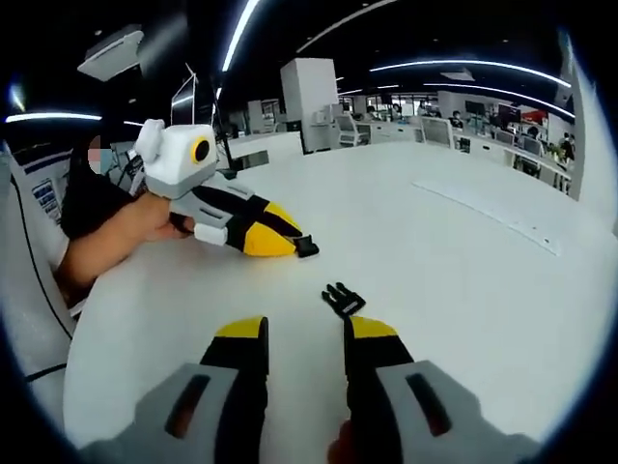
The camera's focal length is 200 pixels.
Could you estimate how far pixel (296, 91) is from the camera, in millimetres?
4034 millimetres.
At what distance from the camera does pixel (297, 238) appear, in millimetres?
213 millimetres.
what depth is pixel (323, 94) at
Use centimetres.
412.8 centimetres.
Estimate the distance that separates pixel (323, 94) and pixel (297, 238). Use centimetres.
514.0 centimetres.
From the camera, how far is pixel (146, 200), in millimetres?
163 millimetres.
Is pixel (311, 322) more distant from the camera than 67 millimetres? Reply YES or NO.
YES.
